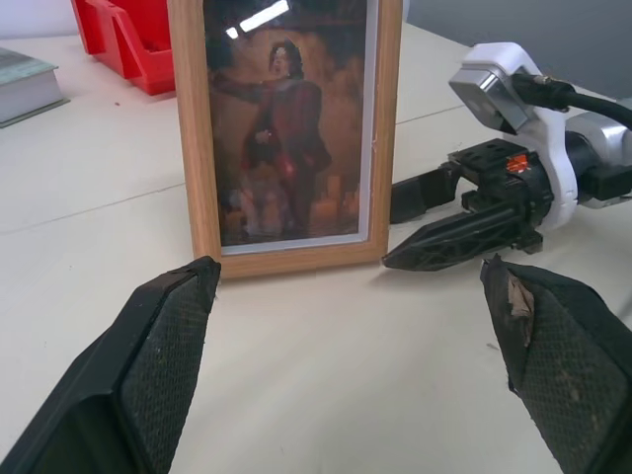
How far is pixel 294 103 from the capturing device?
209mm

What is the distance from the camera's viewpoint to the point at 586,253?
0.898 feet

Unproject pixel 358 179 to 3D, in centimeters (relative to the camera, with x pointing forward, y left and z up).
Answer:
(22.9, -2.5, 3.5)

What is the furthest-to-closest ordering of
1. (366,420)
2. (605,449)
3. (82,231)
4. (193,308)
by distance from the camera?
1. (82,231)
2. (366,420)
3. (193,308)
4. (605,449)

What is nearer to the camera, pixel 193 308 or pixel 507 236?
pixel 193 308

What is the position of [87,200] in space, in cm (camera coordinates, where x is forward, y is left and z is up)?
(28.1, 16.6, 2.7)

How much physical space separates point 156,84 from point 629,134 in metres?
0.41

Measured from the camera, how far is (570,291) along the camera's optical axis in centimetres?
7.4

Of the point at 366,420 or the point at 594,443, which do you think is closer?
the point at 594,443

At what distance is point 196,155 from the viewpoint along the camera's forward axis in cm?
20.1

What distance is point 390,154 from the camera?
0.23 metres

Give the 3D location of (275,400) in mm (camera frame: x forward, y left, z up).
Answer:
(181, 19, -76)

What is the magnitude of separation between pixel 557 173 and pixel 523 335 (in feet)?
0.57

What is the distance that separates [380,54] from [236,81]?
7.8 centimetres

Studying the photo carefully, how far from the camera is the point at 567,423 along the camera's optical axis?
68 millimetres

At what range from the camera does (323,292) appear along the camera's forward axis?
0.24m

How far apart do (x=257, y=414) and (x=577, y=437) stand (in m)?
0.14

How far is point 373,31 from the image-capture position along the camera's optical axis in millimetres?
203

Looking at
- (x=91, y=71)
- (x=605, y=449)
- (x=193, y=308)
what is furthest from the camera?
(x=91, y=71)

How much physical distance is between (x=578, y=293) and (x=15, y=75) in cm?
45.3

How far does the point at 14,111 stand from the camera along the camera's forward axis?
1.161ft

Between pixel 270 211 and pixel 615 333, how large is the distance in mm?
181

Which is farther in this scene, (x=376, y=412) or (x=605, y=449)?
(x=376, y=412)
